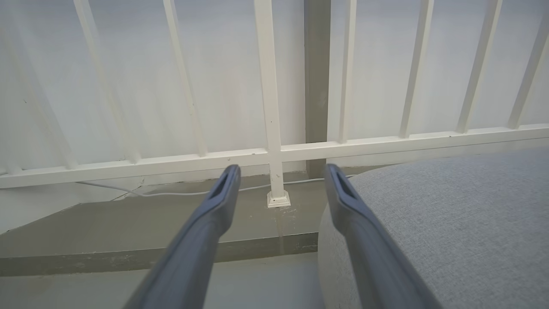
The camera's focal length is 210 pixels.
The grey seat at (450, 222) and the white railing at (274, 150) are 44.0 centimetres apart.
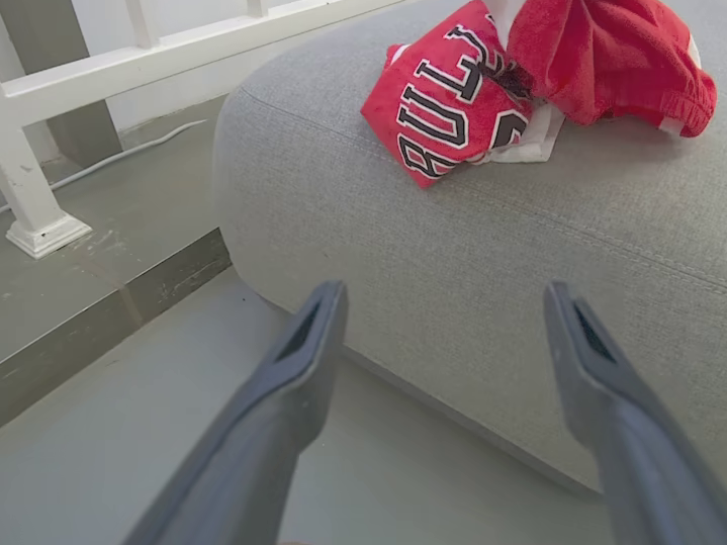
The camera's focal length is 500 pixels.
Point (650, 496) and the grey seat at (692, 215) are 30.2 centimetres apart.
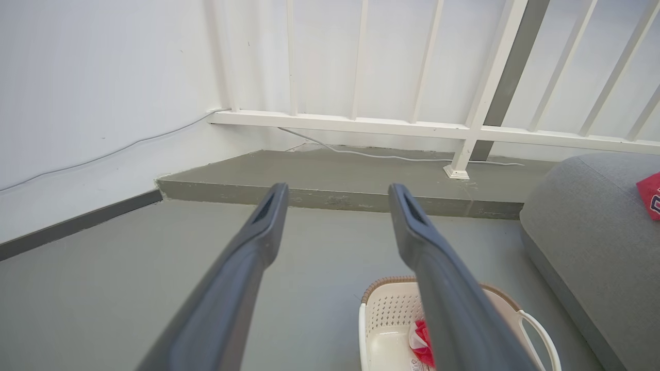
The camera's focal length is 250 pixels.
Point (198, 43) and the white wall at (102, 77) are 25.2 centimetres apart.
